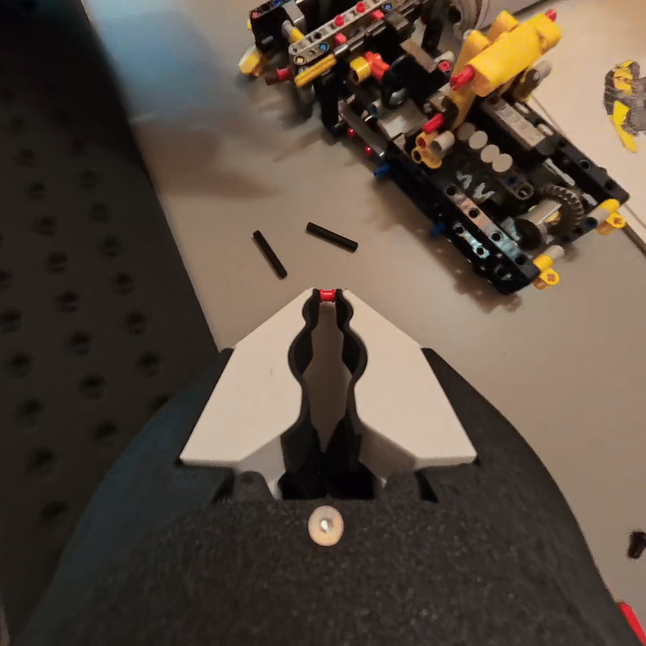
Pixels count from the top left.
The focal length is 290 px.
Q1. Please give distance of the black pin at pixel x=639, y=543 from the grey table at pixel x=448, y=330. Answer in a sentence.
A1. The real-world distance between the black pin at pixel x=639, y=543 and the grey table at pixel x=448, y=330 is approximately 127 millimetres.

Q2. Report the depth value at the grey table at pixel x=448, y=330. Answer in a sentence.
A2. The distance from the camera to the grey table at pixel x=448, y=330 is 157 millimetres.

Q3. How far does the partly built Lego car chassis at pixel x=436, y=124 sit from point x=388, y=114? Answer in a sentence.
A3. In the real scene, point x=388, y=114 and the partly built Lego car chassis at pixel x=436, y=124 are separated by 48 millimetres, point to point.

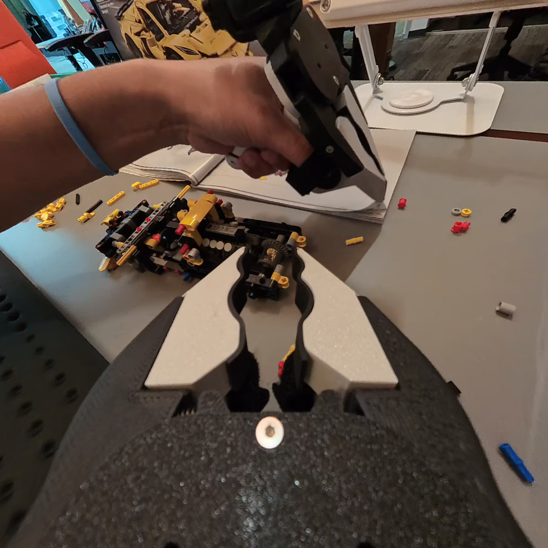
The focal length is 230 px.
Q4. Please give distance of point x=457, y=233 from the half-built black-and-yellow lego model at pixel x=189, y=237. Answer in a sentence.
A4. The real-world distance between point x=457, y=233 and the half-built black-and-yellow lego model at pixel x=189, y=237 is approximately 248 millimetres.

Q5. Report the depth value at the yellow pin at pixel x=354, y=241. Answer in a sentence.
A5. The distance from the camera to the yellow pin at pixel x=354, y=241 is 228 millimetres.

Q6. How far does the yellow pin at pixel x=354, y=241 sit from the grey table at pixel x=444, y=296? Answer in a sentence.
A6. In the real scene, the grey table at pixel x=444, y=296 and the yellow pin at pixel x=354, y=241 are separated by 88 millimetres, point to point.

